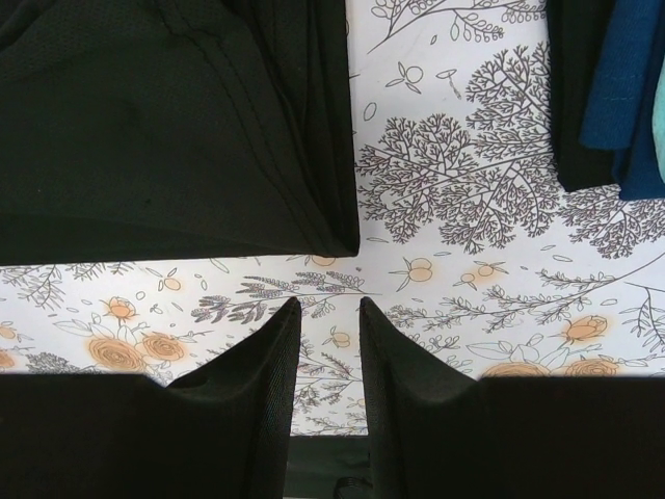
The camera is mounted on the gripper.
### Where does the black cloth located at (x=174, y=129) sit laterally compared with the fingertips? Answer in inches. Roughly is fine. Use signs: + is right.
-2

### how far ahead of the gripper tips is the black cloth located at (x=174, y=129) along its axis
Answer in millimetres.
51

